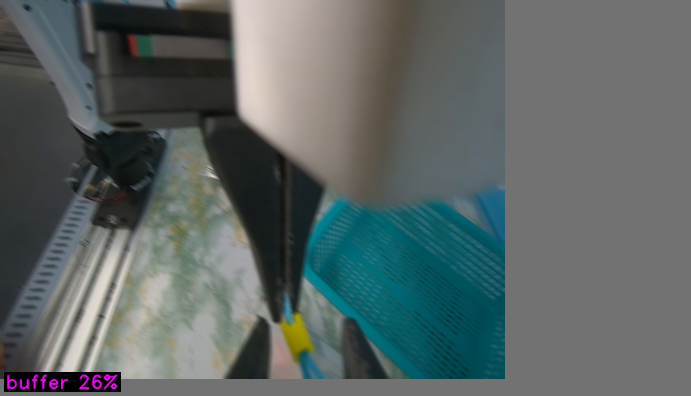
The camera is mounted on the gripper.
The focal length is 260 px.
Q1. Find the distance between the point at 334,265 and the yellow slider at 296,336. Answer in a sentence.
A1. Between the point at 334,265 and the yellow slider at 296,336, the distance is 39.1 cm.

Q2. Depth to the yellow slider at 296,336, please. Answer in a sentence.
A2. The yellow slider at 296,336 is at a depth of 10.6 cm.

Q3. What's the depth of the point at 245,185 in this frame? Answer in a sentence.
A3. The point at 245,185 appears at a camera distance of 9.0 cm.

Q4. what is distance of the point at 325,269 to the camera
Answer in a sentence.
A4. Seen from the camera, the point at 325,269 lies at a depth of 45.7 cm.

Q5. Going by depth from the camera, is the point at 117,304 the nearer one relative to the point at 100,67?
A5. no

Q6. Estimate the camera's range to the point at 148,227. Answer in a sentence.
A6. The camera is separated from the point at 148,227 by 49.9 cm.

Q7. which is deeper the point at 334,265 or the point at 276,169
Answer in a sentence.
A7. As for the point at 334,265 and the point at 276,169, the farther away is the point at 334,265.

